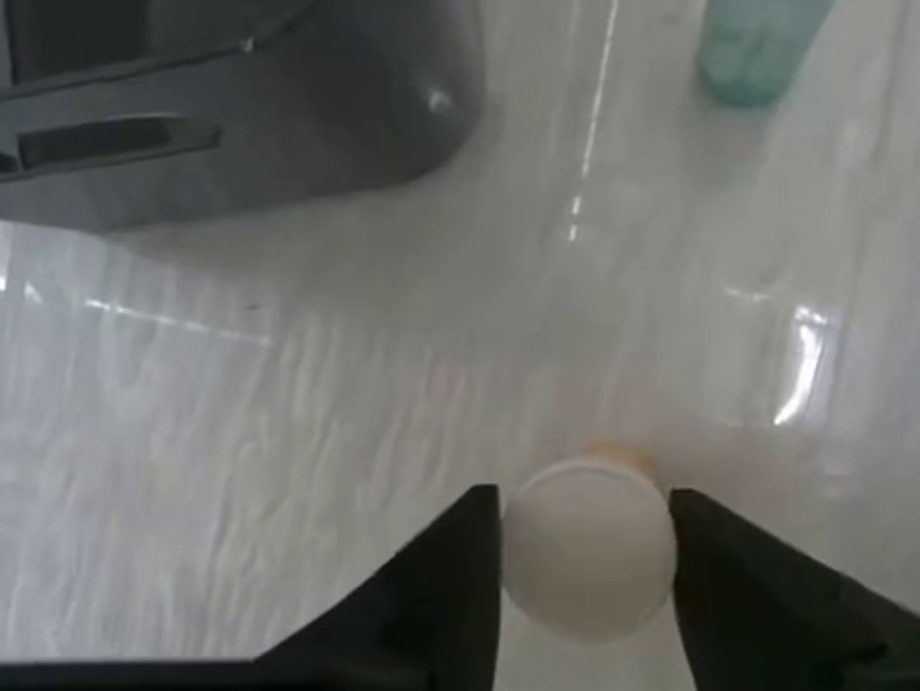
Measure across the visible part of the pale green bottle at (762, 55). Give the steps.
Physical size ≈ 2.2 cm
Opposite edges: (698, 55), (804, 55)
Size in pixels = 804 - 698 = 106 px
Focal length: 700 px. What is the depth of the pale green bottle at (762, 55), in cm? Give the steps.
Distance from the camera = focal length × physical size / size in pixels = 700 × 2.2 / 106 = 14.5 cm
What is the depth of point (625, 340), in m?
0.160
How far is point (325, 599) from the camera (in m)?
0.172
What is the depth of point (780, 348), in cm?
15.5
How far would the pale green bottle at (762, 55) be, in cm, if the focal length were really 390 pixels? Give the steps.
Distance from the camera = focal length × physical size / size in pixels = 390 × 2.2 / 106 = 8.1 cm
